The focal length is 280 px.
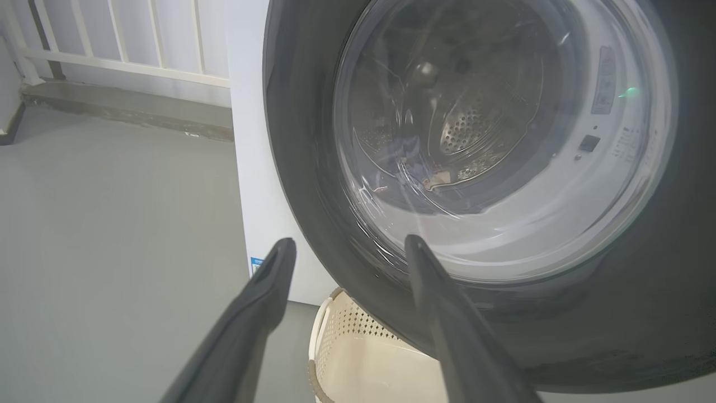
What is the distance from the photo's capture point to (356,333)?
53.6 centimetres

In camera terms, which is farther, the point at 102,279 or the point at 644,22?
the point at 102,279

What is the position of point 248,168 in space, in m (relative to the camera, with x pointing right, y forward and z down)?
(-0.160, 0.401, -0.038)

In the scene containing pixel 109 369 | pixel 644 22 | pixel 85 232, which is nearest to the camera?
pixel 644 22

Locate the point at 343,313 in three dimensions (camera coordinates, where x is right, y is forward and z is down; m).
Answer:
(-0.026, 0.503, 0.218)

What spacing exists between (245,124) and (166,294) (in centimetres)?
40.5

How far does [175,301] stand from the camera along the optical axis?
0.53 metres

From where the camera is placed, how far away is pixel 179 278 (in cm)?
56.5

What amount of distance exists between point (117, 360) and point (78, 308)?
0.459 feet

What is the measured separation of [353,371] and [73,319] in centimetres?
50.3

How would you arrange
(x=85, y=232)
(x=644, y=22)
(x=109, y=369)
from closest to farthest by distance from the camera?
(x=644, y=22) < (x=109, y=369) < (x=85, y=232)

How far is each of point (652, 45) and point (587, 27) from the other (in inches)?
2.50

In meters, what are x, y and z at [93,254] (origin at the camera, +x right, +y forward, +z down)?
(-0.562, 0.556, 0.128)

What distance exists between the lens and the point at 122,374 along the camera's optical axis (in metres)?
0.41

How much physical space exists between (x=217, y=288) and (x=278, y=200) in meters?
0.29

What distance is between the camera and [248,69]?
330 millimetres

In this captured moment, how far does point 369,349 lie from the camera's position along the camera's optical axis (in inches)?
20.89

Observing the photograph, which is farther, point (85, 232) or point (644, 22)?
point (85, 232)

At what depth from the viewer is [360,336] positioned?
1.767 ft

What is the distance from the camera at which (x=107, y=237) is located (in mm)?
599

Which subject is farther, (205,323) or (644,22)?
(205,323)

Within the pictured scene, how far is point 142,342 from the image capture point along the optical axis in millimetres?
453

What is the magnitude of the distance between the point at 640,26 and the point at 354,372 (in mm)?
614
